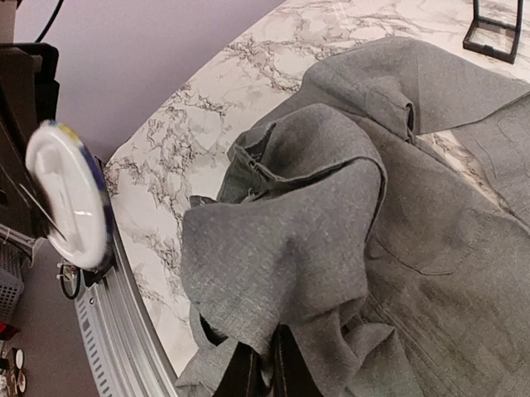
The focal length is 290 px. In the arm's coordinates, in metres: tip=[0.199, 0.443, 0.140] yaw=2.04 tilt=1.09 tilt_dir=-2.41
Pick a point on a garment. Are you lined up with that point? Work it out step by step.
Garment: at (387, 268)
Where the gripper would land if lowered straight down: (336, 346)
Gap right in the picture ≈ 0.047 m
Gap up in the picture ≈ 0.053 m
Picture right, in the arm's axes = (cos(yaw), sin(yaw)) = (cos(2.04), sin(2.04)) = (-0.452, 0.892)
Picture up, in the arm's axes = (-sin(yaw), cos(yaw)) = (-0.892, -0.452)
Move = gap right × picture right + gap up × picture up = 0.047 × (-0.452, 0.892) + 0.053 × (-0.892, -0.452) = (-0.069, 0.018) m
Target = tip + move = (0.199, 0.443) + (-0.069, 0.018) = (0.130, 0.461) m
Distance to move = √((-0.069)² + 0.018²) = 0.071 m
Lined up (within 0.02 m)? 0.071 ≥ 0.02, so no
